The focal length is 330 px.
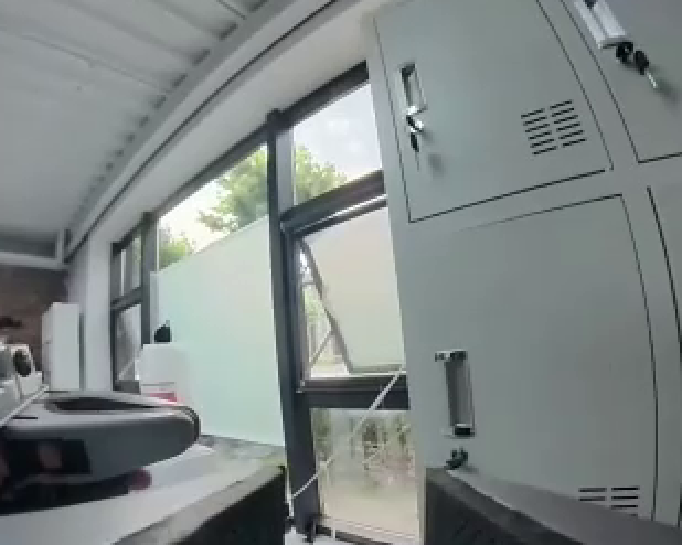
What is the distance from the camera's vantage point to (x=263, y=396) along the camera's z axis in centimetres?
171.3

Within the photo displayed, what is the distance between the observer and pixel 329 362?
1.53m

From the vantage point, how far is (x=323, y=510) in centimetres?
142.0

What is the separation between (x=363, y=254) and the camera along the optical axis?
148.0 cm

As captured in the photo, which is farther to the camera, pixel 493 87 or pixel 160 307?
pixel 160 307

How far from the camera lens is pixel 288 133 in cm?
182.0

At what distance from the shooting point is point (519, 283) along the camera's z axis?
1.173 ft

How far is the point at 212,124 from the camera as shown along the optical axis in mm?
1850

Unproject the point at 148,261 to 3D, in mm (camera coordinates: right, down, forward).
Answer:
(-1660, -118, 2674)

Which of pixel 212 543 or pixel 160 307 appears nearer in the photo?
pixel 212 543

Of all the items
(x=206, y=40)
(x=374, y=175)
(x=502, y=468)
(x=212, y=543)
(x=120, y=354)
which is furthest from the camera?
(x=120, y=354)

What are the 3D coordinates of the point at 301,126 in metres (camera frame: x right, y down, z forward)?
(-0.224, -0.826, 1.822)

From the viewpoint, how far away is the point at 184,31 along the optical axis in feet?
4.97

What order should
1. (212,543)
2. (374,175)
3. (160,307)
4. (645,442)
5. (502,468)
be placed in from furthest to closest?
(160,307) → (374,175) → (502,468) → (645,442) → (212,543)

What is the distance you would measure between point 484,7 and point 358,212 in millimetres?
1076

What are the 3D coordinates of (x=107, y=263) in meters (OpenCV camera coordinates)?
(-2.520, -0.137, 3.196)

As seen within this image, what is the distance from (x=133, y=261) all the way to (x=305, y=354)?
249.3cm

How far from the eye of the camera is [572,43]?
1.131ft

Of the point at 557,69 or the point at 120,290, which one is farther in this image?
the point at 120,290

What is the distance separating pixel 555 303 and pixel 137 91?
244.7cm

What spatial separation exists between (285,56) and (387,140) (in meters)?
1.30

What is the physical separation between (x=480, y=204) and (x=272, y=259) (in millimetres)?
1327

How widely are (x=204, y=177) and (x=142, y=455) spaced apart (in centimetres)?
243.9
